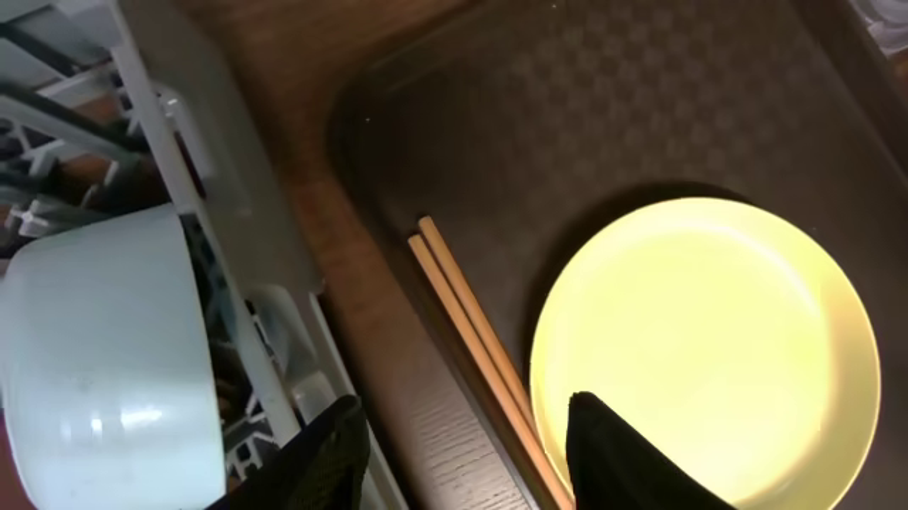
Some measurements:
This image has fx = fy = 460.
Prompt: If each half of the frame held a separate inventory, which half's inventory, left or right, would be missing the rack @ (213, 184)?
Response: Right.

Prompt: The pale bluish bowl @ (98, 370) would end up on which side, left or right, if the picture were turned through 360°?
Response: Left.

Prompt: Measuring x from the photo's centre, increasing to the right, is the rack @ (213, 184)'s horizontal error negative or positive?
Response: Negative.

